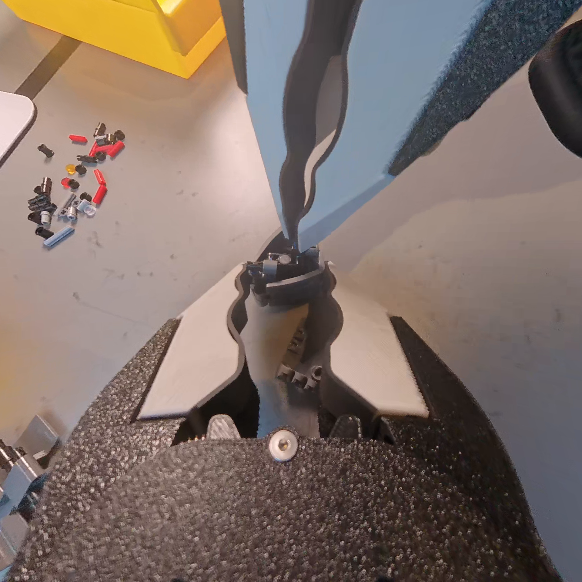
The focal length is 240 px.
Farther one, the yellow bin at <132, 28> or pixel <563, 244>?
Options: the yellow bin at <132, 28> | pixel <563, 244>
the yellow bin at <132, 28>
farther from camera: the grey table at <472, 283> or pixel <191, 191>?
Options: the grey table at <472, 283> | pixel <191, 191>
pixel <191, 191>
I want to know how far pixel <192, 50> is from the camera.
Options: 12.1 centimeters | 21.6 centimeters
21.6 centimeters
